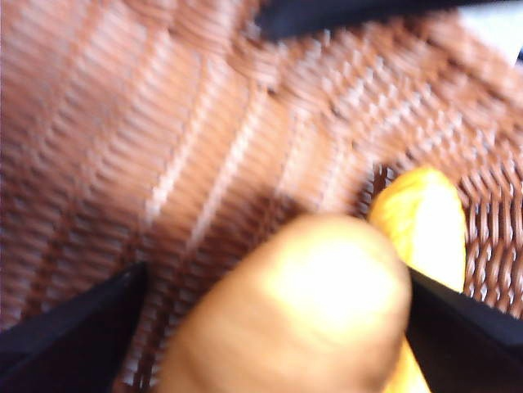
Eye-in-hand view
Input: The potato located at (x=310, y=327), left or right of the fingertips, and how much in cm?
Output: Right 1.0 cm
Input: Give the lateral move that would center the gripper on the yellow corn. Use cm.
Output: Right 5.8 cm
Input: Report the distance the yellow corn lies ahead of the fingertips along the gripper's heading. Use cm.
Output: ~1.1 cm
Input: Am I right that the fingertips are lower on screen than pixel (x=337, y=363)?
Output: No
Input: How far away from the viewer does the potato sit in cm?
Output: ~8.6 cm
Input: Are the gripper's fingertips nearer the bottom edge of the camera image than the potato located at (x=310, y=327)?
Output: No
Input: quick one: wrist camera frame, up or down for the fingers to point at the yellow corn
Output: Up
